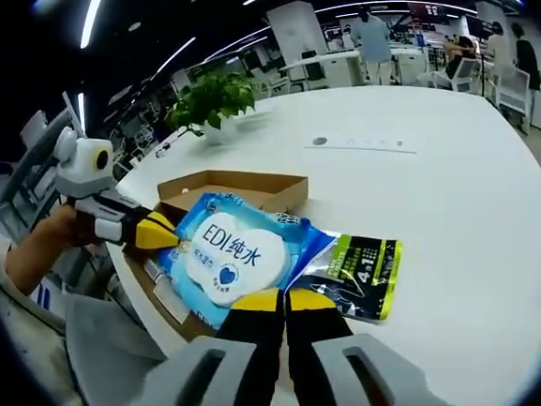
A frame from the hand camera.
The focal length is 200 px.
1. What is the range offset of the potted plant at (212, 100) behind the shoe box at (228, 185)?
[A] 15.3 cm [B] 8.8 cm [C] 26.7 cm
A
2. Let me know the depth of pixel (365, 65).
[A] 349.3 cm [B] 196.0 cm
B
3. Can you tell how far pixel (413, 279) is from the camera?
[A] 30.4 cm [B] 19.0 cm
B
4. How far back from the lens is pixel (415, 181)?
[A] 126.2 cm [B] 29.2 cm [C] 47.6 cm [D] 77.5 cm
B
